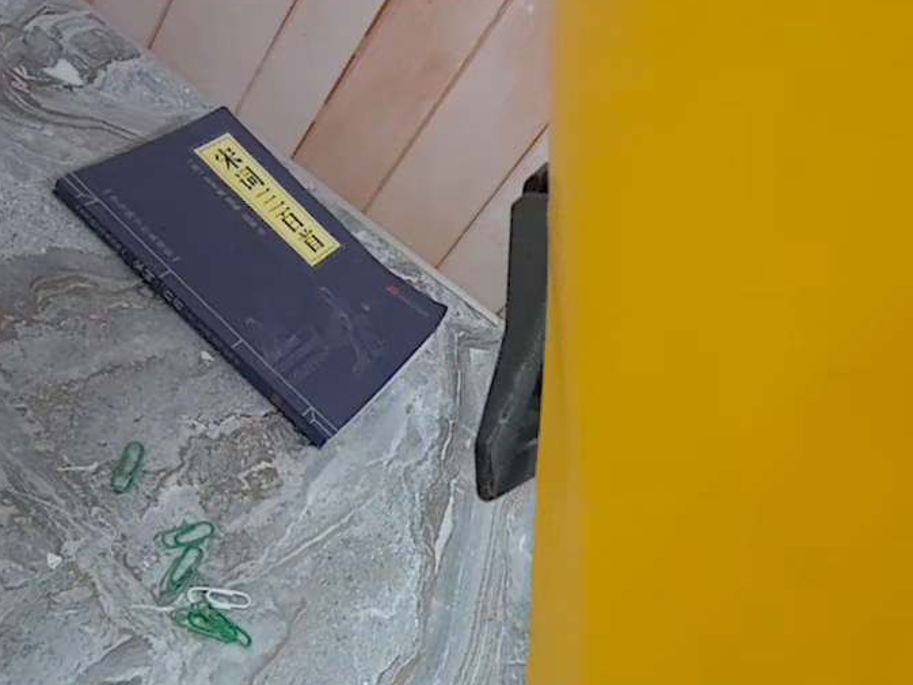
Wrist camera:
Q: How long is the navy book physically? A rough figure will do. Tell me briefly.
A: Probably 18 centimetres.
